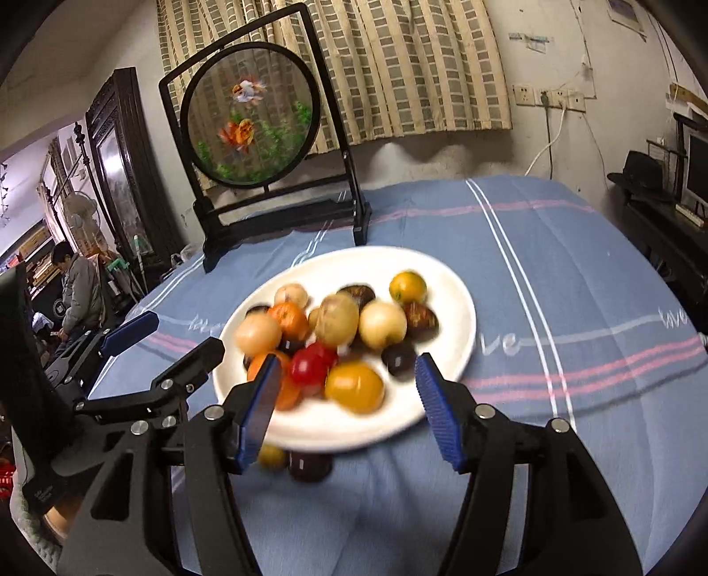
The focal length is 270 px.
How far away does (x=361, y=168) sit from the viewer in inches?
41.25

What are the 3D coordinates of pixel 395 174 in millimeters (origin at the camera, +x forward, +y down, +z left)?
(1033, -470, -183)

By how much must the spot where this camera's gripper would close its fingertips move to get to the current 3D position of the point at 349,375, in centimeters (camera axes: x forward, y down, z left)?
(5.5, 2.3, 0.2)

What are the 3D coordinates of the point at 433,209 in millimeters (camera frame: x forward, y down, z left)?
(446, -140, -145)

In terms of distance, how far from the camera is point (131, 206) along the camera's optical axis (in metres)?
1.197

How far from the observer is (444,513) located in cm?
11.6

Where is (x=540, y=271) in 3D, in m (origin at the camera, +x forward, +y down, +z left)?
(0.251, -0.020, -0.212)

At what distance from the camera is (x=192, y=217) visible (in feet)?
4.616

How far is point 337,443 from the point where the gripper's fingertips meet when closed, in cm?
6.3

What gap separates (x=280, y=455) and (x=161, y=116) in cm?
174.5

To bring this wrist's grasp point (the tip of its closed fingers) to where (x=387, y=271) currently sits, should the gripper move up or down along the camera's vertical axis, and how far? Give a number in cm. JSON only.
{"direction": "up", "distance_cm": 5.8}

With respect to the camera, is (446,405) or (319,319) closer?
(446,405)

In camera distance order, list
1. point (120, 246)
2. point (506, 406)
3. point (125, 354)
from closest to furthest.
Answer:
1. point (506, 406)
2. point (125, 354)
3. point (120, 246)

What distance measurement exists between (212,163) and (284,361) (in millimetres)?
463

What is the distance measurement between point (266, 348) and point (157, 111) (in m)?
1.693

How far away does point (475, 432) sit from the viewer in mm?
69

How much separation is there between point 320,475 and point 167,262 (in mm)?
1660

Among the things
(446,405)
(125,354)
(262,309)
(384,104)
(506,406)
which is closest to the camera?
(446,405)

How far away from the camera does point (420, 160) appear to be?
0.968 meters

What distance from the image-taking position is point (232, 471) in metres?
0.060

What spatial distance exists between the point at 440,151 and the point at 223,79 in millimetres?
832

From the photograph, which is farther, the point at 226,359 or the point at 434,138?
the point at 434,138

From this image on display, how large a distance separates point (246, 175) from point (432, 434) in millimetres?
517

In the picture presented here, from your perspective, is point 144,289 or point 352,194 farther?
point 144,289

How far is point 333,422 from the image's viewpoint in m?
0.192

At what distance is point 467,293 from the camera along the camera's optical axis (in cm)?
23.0

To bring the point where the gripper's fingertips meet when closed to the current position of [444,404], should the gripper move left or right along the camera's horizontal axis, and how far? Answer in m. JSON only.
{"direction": "right", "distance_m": 0.031}
